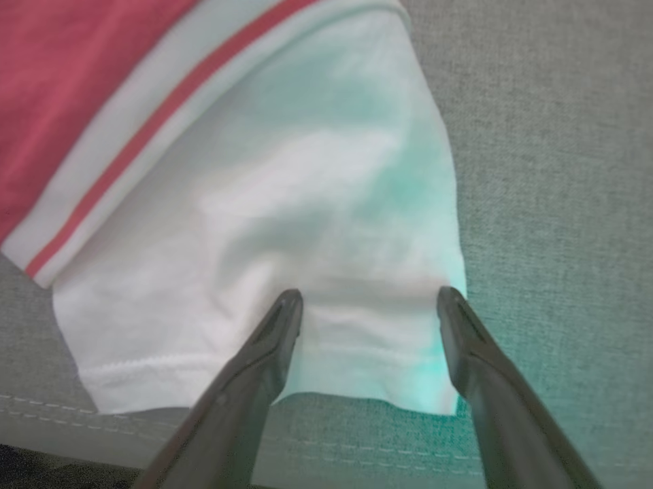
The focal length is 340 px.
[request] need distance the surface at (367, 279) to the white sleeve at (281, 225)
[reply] 29 millimetres
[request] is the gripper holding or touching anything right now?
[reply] The fingers are open at the hem of the white cloth, and it's not clear whether they're touching it.
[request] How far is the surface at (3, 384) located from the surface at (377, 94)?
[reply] 143 millimetres
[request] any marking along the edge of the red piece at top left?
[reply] Yes, it has a white band with a thin red stripe running through it.
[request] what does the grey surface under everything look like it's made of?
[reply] Woven fabric
